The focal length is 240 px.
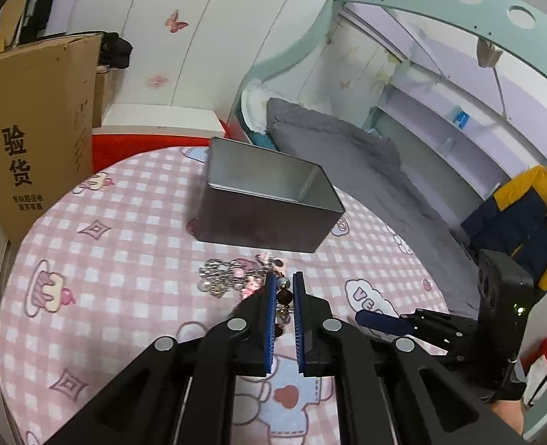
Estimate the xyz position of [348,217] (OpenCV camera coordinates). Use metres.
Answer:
(0.120, -0.008, 0.366)

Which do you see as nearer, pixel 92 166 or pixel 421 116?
pixel 92 166

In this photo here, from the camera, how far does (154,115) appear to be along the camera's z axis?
1002 mm

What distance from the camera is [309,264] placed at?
0.258 meters

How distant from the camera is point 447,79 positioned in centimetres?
112.5

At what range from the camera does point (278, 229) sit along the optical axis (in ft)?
0.760

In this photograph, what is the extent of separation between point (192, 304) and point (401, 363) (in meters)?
0.162

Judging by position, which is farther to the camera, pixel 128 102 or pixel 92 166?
pixel 128 102

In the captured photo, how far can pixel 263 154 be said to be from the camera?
0.270 meters

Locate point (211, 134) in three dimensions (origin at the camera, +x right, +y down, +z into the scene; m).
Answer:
(-0.312, -0.432, 1.090)

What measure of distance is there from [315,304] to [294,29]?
148.9 cm

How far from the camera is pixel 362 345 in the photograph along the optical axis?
2.59 inches

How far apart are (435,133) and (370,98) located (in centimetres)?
60.4

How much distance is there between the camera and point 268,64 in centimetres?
116.2

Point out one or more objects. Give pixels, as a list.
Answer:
- red bead bracelet [285, 297]
- cardboard box [34, 137]

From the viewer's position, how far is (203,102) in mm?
1224

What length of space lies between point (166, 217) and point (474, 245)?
1.458m

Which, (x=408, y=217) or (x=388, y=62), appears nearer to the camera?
(x=408, y=217)
